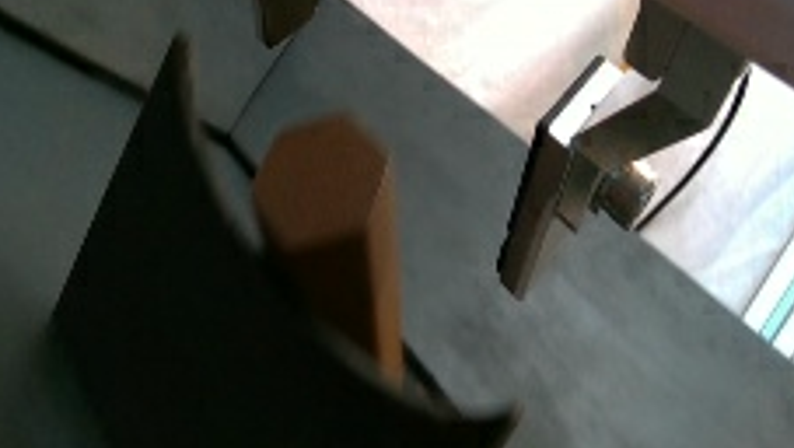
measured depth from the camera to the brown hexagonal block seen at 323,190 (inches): 4.8
